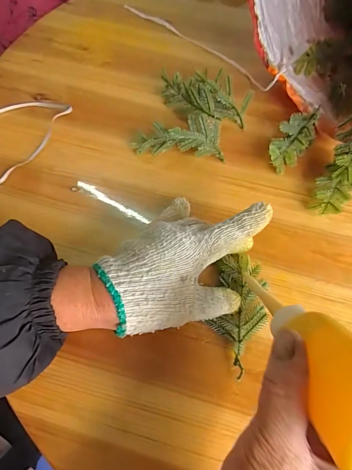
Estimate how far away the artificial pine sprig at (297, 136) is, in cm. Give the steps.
Edges: (319, 107), (273, 167)
Physical span ≈ 10.1 cm
Span in the image = sqrt((319 - 273)^2 + (167 - 107)^2) = 76 px
Focal length ≈ 330 px
Distance = focal length * physical span / span in the image = 330 * 10.1 / 76 = 43.9 cm
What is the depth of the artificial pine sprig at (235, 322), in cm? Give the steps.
Edges: (258, 264), (237, 379)
Physical span ≈ 11.2 cm
Span in the image = sqrt((258 - 237)^2 + (379 - 264)^2) = 117 px
Distance = focal length * physical span / span in the image = 330 * 11.2 / 117 = 31.6 cm
